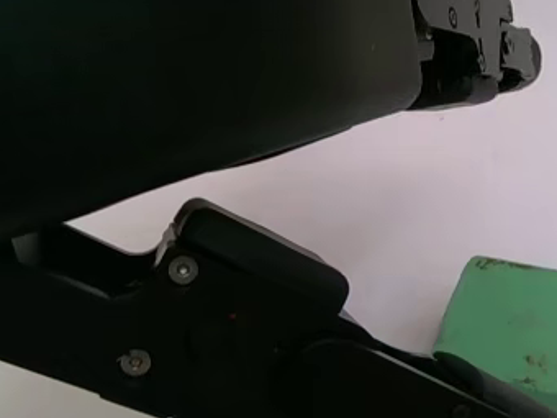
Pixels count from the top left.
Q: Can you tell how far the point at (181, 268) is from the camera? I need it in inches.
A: 3.3 in
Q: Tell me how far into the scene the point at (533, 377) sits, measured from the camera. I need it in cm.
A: 17.1 cm
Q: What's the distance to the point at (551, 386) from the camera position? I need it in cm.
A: 16.8 cm
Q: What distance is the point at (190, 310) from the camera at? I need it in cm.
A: 8.4 cm
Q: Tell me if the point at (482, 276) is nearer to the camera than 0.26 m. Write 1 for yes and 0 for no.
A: 1
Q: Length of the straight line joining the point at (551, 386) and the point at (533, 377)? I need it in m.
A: 0.005 m
